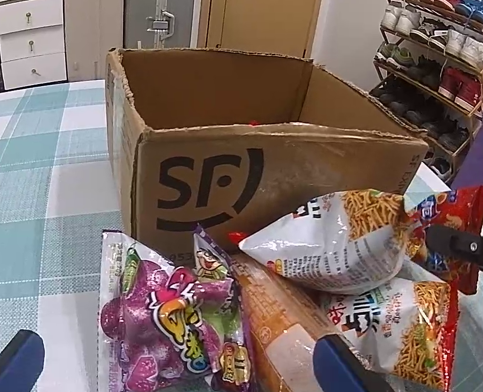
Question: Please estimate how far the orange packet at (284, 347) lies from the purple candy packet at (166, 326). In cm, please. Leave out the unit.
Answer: 5.0

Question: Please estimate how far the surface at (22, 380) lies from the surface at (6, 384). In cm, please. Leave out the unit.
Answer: 1.1

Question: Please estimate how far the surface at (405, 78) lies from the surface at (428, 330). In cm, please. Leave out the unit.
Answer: 171.2

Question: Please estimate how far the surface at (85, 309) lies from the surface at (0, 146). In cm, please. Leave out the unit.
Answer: 24.4

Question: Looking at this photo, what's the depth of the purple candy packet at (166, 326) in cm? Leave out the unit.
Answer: 11.9

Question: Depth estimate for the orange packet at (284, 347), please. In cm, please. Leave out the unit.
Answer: 12.2

